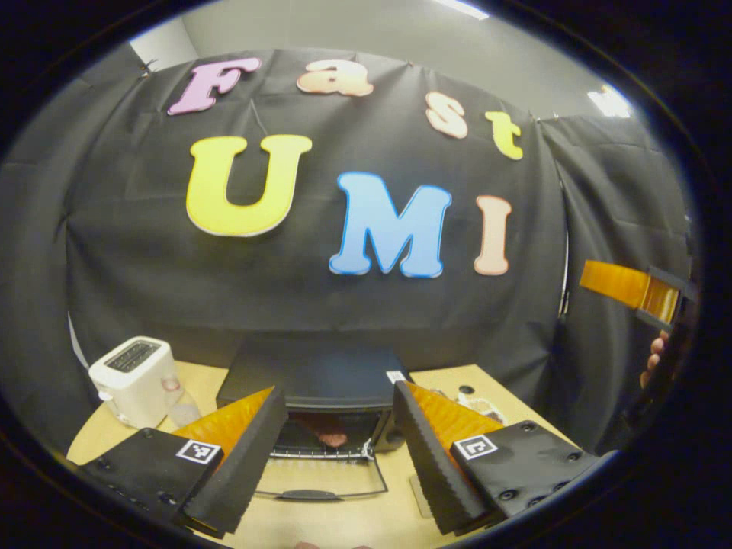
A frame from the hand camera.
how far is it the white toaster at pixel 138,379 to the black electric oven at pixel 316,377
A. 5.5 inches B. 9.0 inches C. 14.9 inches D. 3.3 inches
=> C
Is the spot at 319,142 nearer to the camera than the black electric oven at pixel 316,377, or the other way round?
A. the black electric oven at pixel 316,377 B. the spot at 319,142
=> A
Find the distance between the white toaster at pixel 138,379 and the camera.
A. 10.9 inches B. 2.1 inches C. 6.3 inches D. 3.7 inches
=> A
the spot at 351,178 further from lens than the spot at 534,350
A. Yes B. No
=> B
